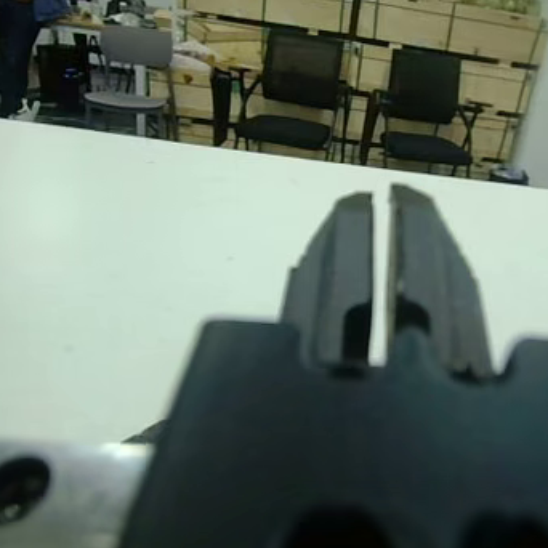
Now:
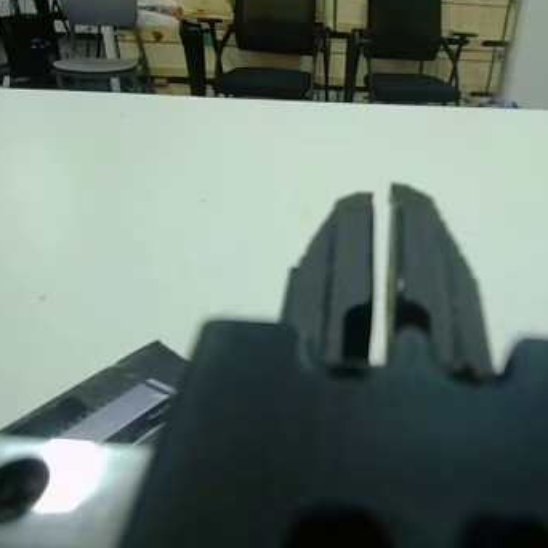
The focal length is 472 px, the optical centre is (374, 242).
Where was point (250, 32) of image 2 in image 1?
[276, 83]
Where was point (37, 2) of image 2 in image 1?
[76, 35]
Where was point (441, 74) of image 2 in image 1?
[455, 138]
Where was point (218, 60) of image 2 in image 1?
[243, 106]
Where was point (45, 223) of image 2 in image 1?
[75, 268]
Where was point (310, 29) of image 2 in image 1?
[333, 86]
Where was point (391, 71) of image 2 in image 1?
[407, 131]
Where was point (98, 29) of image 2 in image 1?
[131, 66]
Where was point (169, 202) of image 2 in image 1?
[194, 257]
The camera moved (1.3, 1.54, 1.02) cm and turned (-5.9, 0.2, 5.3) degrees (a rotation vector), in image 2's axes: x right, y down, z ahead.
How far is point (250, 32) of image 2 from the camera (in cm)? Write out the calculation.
Same point in image 1: (276, 83)
Lens distortion: small
Without the rotation = (276, 83) rotated by (5.9, -0.2, -5.3) degrees = (253, 37)
Parallax in y = 37 - 32 = 5 px, too small to triangulate
Estimated depth: about 219.8 cm
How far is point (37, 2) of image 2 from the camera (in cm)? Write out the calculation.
Same point in image 1: (76, 35)
Lens distortion: small
Without the rotation = (76, 35) rotated by (5.9, -0.2, -5.3) degrees = (38, 4)
Parallax in y = 4 - 2 = 2 px, too small to triangulate
Estimated depth: about 279.1 cm
